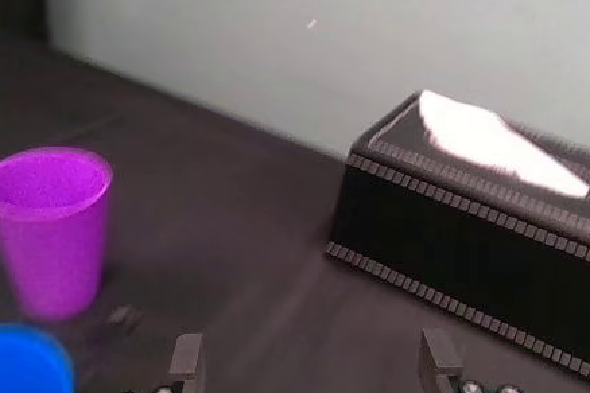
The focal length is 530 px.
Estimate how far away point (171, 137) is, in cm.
50.6
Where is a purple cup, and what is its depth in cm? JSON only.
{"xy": [45, 195], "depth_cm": 31.6}
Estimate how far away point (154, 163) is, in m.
0.464
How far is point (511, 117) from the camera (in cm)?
66.9
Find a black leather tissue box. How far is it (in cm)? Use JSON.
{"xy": [589, 281], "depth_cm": 29.2}
